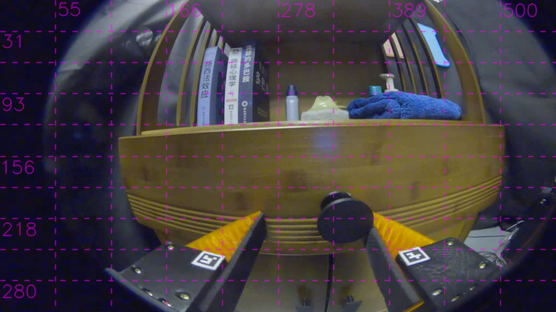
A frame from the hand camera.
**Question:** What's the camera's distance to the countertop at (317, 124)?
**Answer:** 15.6 centimetres

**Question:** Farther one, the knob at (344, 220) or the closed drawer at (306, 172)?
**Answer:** The closed drawer

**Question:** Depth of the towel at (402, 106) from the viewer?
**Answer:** 18.5 centimetres

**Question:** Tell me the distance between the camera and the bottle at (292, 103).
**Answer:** 41.6 centimetres

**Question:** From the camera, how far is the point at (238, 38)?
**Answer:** 45.4 centimetres

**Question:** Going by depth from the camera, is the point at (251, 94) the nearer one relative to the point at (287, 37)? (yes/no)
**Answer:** Yes

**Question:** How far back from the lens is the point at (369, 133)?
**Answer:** 14.8 centimetres

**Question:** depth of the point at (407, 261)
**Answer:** 5.4 centimetres

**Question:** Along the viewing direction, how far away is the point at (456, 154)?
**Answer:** 13.3 centimetres

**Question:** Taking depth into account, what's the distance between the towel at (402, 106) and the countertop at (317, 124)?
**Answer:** 13.6 centimetres

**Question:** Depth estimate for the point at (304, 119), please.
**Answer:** 25.4 centimetres

